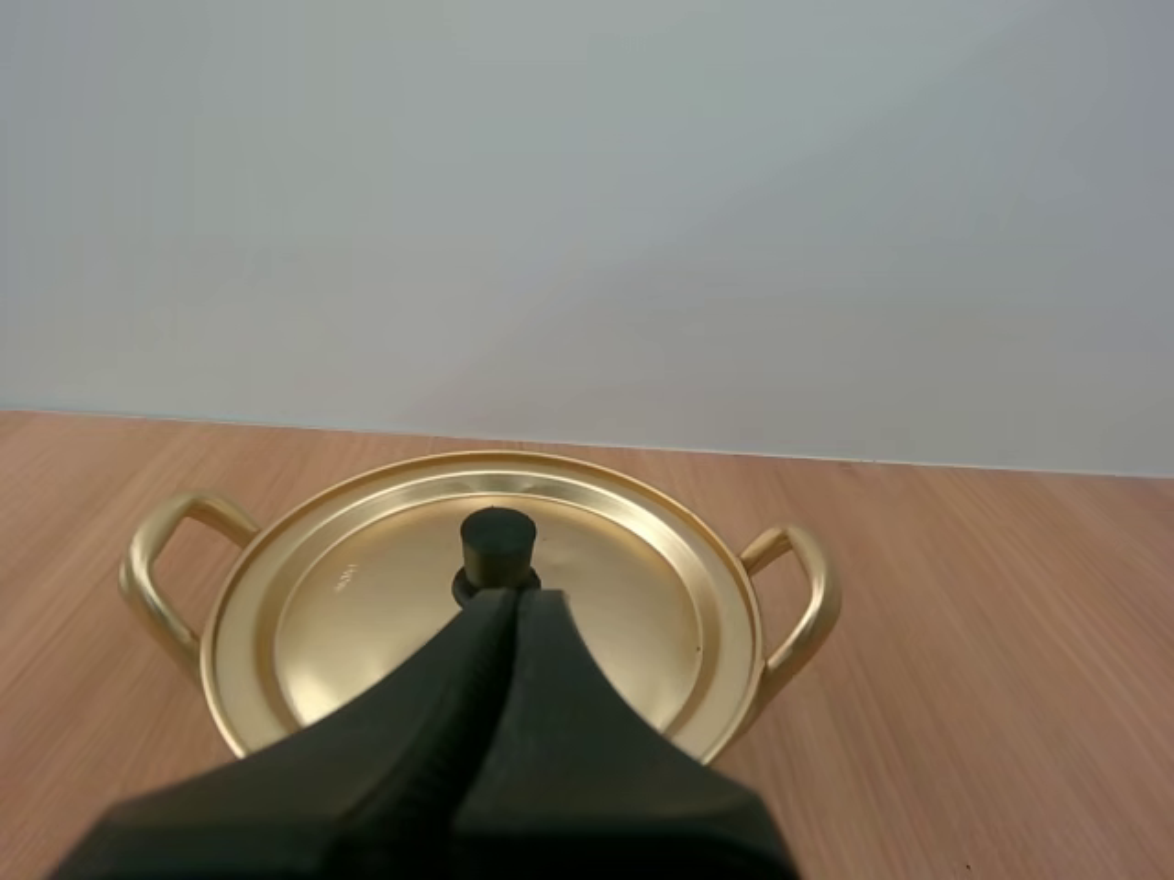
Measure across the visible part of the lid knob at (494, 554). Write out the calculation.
Actual size ~ 2.0 cm
Endpoints: (462, 557), (532, 552)
Size in the image = sqrt((532 - 462)**2 + (557 - 552)**2) = 70 px
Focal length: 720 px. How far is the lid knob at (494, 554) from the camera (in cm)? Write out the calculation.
Depth = focal length * actual size / size in the image = 720 * 2.0 / 70 = 20.6 cm
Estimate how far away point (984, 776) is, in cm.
26.3
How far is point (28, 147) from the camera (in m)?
0.35
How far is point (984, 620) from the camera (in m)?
0.34
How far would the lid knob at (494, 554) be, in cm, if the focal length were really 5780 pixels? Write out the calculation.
Depth = focal length * actual size / size in the image = 5780 * 2.0 / 70 = 165.1 cm
